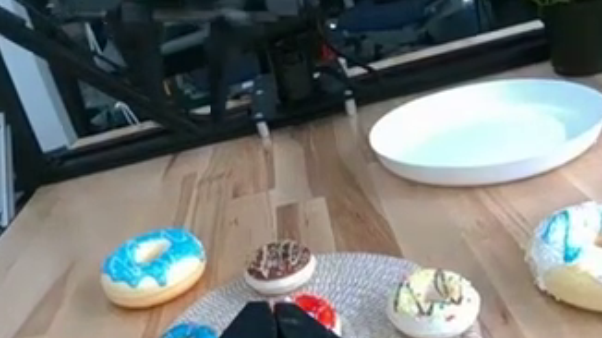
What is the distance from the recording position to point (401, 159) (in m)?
0.550

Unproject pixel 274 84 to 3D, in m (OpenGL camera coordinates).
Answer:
(-0.037, 0.109, -0.795)

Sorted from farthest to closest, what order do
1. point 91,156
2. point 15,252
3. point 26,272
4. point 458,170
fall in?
point 91,156 → point 15,252 → point 26,272 → point 458,170

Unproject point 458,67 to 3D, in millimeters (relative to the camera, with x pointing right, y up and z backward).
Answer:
(183, 118, -754)

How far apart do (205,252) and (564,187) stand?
0.275 metres

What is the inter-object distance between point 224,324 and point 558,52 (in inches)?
18.90

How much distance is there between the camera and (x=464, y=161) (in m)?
0.520

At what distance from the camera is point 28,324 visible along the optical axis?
0.445m

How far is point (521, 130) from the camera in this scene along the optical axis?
1.822ft

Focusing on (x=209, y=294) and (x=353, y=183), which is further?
(x=353, y=183)

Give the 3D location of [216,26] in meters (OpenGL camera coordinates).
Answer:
(-0.064, 0.105, -0.453)

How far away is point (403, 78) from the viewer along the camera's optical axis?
2.498 feet

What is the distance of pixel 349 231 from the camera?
468 mm

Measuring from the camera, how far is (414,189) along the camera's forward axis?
1.673ft

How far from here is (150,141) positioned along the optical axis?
2.462 feet

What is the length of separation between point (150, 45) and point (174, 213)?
0.202m

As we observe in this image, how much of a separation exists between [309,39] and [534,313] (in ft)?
1.526

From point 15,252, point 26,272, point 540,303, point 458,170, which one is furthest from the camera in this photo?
point 15,252

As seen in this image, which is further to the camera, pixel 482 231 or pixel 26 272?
pixel 26 272

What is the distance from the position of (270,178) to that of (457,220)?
21.3 cm

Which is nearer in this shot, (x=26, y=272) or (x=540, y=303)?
(x=540, y=303)

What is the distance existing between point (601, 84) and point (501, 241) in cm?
29.8

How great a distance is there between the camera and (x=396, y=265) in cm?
39.8
